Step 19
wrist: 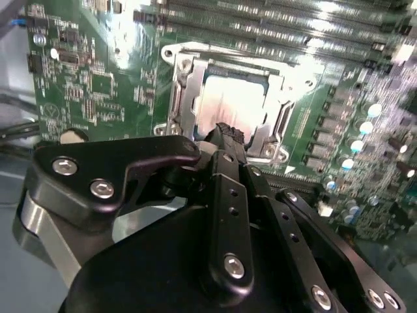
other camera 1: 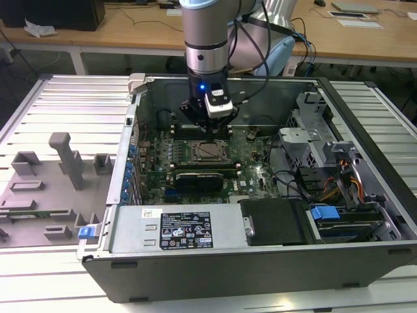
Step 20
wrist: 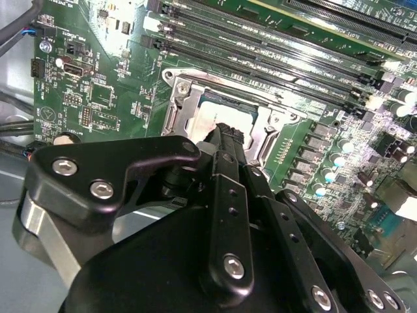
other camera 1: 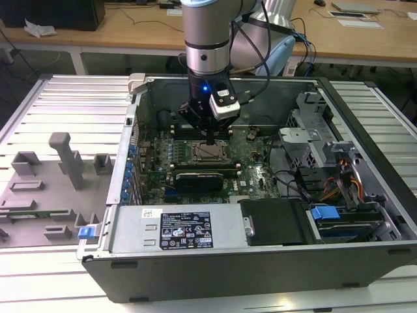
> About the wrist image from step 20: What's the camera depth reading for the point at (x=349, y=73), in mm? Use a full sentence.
The estimated depth of the point at (x=349, y=73) from the camera is 170 millimeters.
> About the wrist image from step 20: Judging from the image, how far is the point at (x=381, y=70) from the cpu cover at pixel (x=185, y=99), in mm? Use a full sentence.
The estimated distance from the cpu cover at pixel (x=185, y=99) to the point at (x=381, y=70) is 129 millimeters.
